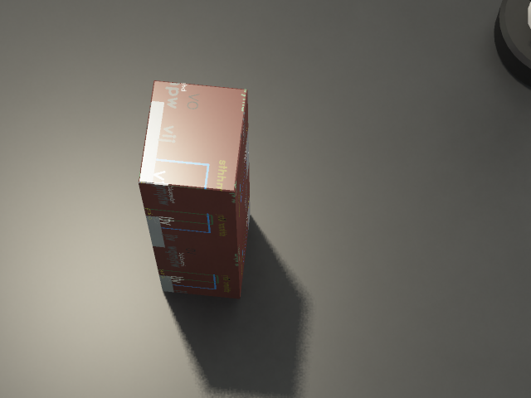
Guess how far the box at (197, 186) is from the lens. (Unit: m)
0.838
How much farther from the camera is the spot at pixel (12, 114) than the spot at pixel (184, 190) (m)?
0.259
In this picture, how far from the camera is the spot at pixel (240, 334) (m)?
1.036
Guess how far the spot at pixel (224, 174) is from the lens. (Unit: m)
0.842
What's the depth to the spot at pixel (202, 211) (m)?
0.876
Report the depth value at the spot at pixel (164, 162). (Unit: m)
0.844
